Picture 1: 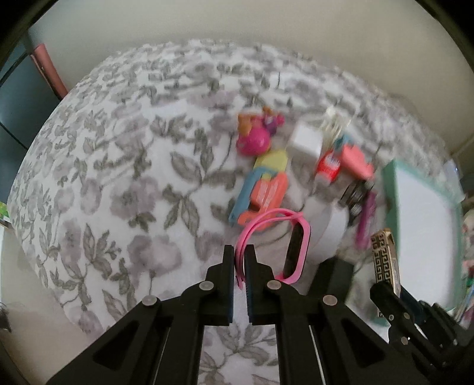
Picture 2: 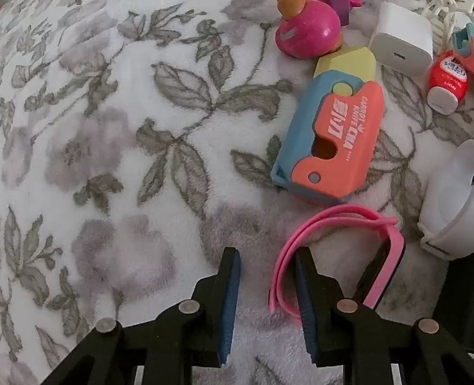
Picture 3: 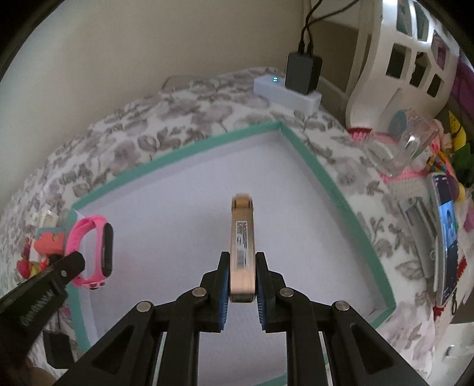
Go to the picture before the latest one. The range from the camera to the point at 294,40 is 13.6 cm.
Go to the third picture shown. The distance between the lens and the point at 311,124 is 23.8 cm.
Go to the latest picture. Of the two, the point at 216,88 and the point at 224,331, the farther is the point at 216,88.
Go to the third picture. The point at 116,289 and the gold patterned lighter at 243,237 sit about 14.8 cm from each other.
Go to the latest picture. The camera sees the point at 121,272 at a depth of 15.2 cm.
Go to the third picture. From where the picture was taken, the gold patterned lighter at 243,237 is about 11.6 cm away.
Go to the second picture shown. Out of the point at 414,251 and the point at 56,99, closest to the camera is the point at 414,251.
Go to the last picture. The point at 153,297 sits 14.1 cm from the camera.
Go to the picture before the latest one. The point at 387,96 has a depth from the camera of 14.0 cm.
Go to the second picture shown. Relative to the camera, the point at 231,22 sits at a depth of 17.1 cm.
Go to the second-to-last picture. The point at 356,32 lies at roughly 15.7 cm from the camera.
